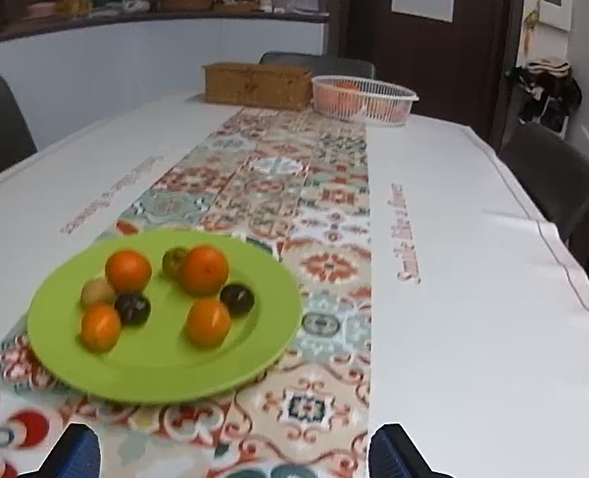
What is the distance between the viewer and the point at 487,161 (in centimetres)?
87.6

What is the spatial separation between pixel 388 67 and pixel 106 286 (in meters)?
2.293

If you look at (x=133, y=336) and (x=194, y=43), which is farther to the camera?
(x=194, y=43)

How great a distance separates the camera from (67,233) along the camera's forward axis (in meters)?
0.461

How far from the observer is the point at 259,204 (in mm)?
556

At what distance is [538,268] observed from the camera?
0.492m

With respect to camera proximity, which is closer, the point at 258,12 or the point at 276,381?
the point at 276,381

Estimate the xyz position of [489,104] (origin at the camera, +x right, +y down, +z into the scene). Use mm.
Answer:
(1082, -769, 2243)

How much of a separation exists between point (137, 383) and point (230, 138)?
0.608 m

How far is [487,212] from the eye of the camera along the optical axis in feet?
2.030

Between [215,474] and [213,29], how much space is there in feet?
6.607

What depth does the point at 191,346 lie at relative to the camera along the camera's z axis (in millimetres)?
314

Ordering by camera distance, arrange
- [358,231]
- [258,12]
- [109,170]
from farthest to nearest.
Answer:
1. [258,12]
2. [109,170]
3. [358,231]

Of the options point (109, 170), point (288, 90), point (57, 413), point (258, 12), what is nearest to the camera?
point (57, 413)

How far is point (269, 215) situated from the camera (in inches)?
20.71

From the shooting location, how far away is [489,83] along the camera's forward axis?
2.207m

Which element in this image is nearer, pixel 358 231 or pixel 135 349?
pixel 135 349

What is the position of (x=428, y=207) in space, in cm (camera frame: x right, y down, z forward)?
(18.7, -4.8, 60.6)

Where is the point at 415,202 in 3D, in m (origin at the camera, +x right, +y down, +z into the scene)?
(0.170, -0.054, 0.613)

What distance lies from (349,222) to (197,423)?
0.332m

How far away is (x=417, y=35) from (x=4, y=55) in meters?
1.948

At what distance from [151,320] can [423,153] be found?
0.675 metres

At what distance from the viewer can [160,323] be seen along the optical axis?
1.093ft
